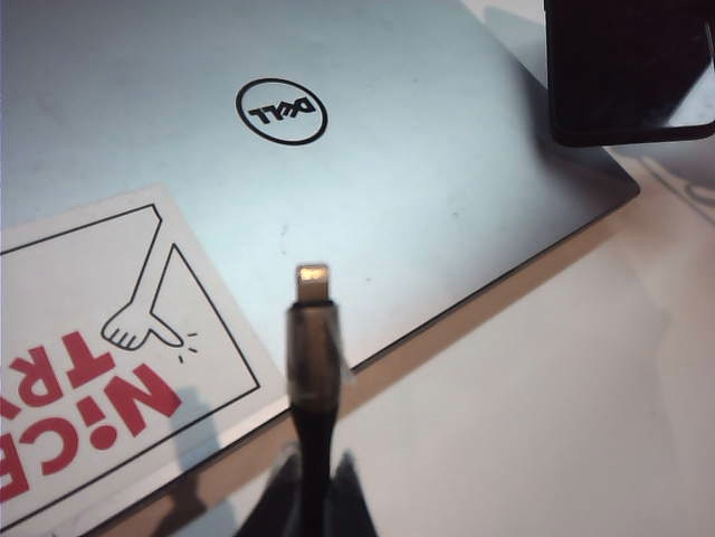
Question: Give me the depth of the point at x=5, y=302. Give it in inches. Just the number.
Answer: 5.9

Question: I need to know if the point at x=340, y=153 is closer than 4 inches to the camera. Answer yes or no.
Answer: No

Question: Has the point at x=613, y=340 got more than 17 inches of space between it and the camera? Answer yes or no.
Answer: No

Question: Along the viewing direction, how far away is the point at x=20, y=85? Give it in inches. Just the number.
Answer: 7.5

